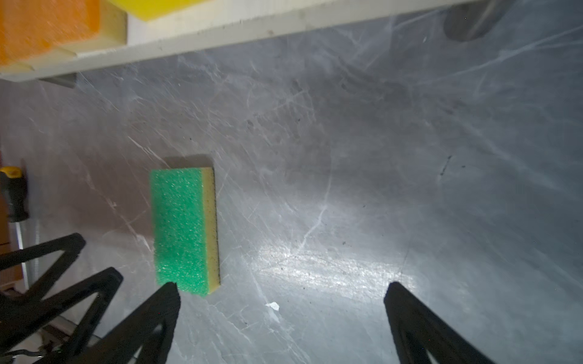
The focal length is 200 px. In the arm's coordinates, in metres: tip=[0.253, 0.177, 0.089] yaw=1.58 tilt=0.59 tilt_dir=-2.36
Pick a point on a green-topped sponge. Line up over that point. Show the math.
Green-topped sponge: pixel (183, 188)
Going straight down, the gripper lands at: (322, 237)
Offset right in the image ≈ -0.132 m
Offset up in the image ≈ 0.033 m
Image right, in the arm's axes = (cos(yaw), sin(yaw)) = (cos(1.58), sin(1.58)) = (-0.009, 1.000)
Image up, in the arm's axes = (-sin(yaw), cos(yaw)) = (-1.000, -0.009)
Move = offset right × image right + offset up × image up = -0.132 × (-0.009, 1.000) + 0.033 × (-1.000, -0.009) = (-0.032, -0.132) m
New position = tip + move = (0.253, 0.177) + (-0.032, -0.132) = (0.221, 0.045) m
Distance to move = √((-0.032)² + (-0.132)²) = 0.136 m
Already lined up (within 0.02 m)? 0.136 ≥ 0.02, so no
